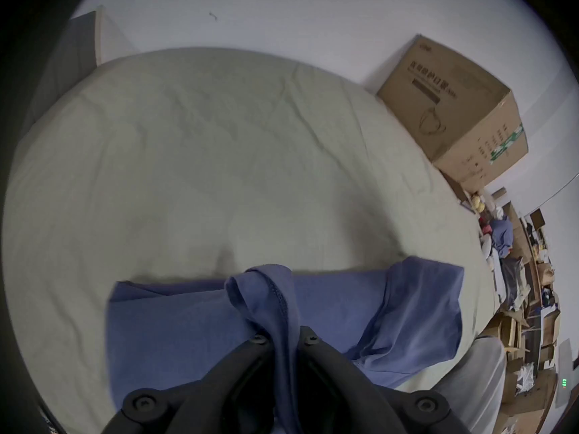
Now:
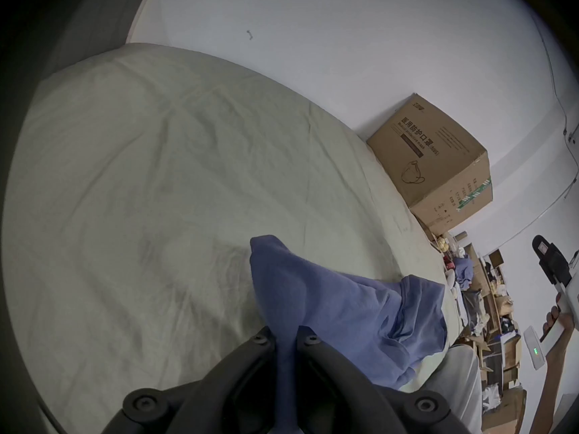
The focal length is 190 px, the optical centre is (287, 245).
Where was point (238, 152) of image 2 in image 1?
[169, 151]
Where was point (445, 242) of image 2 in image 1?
[481, 201]
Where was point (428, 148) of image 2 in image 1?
[444, 92]
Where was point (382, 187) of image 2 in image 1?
[391, 141]
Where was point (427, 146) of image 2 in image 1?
[443, 90]
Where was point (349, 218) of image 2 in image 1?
[318, 189]
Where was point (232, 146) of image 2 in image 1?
[164, 147]
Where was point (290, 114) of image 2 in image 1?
[259, 83]
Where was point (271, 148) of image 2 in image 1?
[214, 132]
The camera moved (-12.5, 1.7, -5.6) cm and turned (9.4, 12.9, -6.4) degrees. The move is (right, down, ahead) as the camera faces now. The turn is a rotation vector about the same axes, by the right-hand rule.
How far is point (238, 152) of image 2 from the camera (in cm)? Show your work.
In image 1: (169, 151)
Lens distortion: too large to triangulate
Depth ≈ 24.8 cm
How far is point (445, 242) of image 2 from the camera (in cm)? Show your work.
In image 1: (481, 201)
Lens distortion: too large to triangulate
Depth ≈ 94.4 cm
